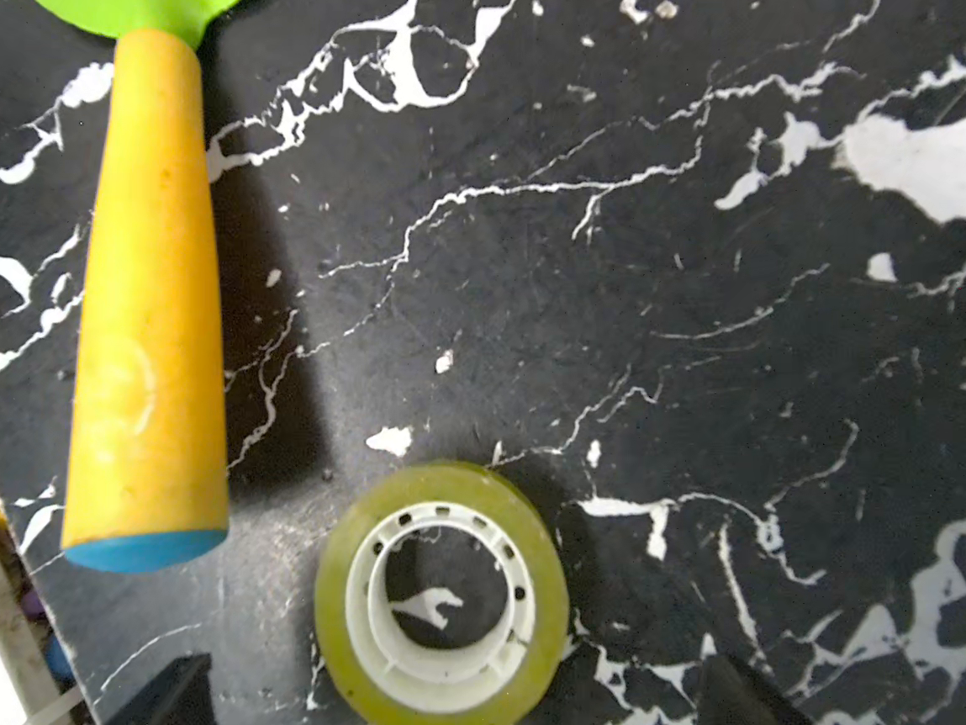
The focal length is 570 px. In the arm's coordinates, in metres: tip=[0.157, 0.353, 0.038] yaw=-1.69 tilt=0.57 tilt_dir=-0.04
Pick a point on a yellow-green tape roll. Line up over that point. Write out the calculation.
Yellow-green tape roll: at (440, 696)
Going straight down, the gripper lands at: (465, 646)
Error right in the picture ≈ -0.005 m
Error up in the picture ≈ -0.007 m
Picture right, in the arm's axes = (cos(yaw), sin(yaw)) = (cos(-1.69), sin(-1.69)) = (-0.119, -0.993)
Picture up, in the arm's axes = (-sin(yaw), cos(yaw)) = (0.993, -0.119)
Move = error right × picture right + error up × picture up = -0.005 × (-0.119, -0.993) + (-0.007) × (0.993, -0.119) = (-0.006, 0.006) m
Goal = tip + move = (0.157, 0.353) + (-0.006, 0.006) = (0.151, 0.359) m
Distance to move = √((-0.006)² + 0.006²) = 0.008 m
Lined up already (within 0.02 m)? 0.008 < 0.02, so yes
